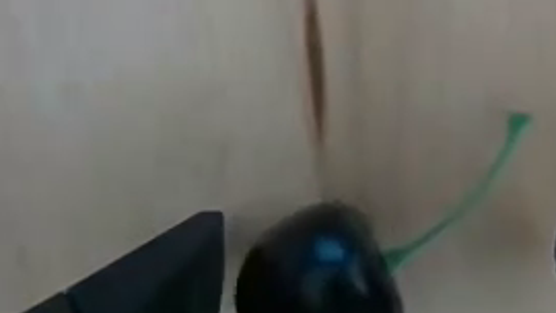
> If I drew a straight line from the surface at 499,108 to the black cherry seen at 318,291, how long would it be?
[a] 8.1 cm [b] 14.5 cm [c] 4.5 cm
c
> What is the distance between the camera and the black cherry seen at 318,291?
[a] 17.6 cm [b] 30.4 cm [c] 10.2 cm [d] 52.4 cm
c
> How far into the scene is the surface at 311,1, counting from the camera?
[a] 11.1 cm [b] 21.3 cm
a
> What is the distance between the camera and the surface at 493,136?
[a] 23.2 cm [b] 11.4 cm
b
